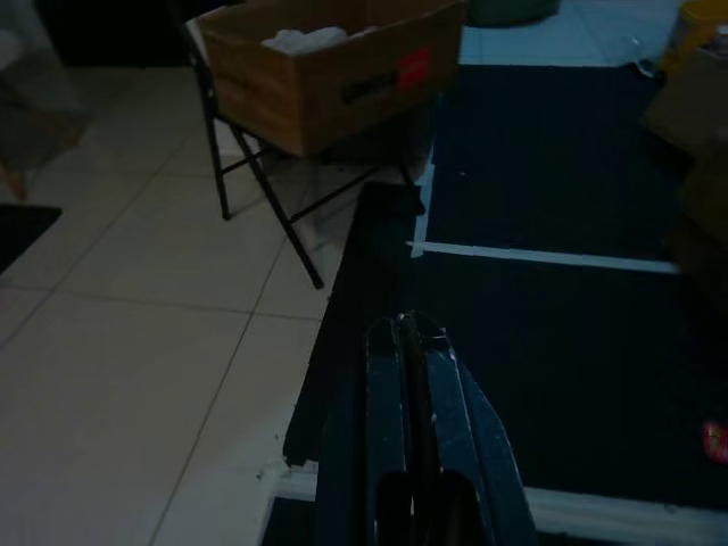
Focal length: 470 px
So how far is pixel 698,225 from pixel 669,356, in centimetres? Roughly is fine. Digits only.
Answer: 32
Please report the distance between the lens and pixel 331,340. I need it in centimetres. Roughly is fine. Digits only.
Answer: 106
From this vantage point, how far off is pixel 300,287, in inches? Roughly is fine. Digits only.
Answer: 47
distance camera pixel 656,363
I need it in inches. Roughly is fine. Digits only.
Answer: 39
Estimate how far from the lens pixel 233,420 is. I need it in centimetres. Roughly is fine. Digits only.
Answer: 94
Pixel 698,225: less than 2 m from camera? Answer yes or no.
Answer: Yes.
